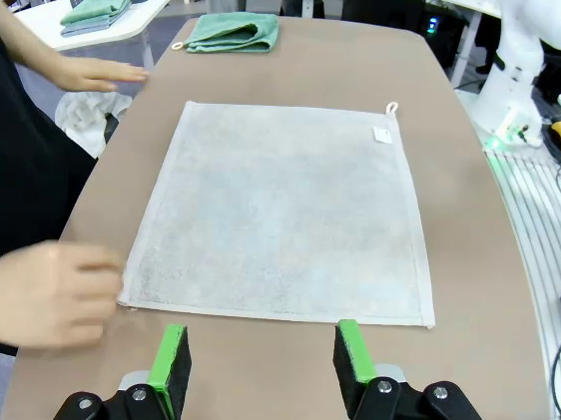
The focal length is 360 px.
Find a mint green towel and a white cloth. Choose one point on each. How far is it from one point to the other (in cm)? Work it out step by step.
Mint green towel: pixel (224, 31), depth ≈ 65.8 cm
White cloth: pixel (280, 215), depth ≈ 42.6 cm
Offset in the image plane ≈ 41.6 cm
Depth offset = 65.8 − 42.6 = 23.2 cm
Distance = √(offset in the image plane² + depth offset²) = √(41.6² + 23.2²) = 47.6 cm
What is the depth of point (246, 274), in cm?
38.3
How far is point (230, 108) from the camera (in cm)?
55.1
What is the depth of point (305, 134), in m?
0.511
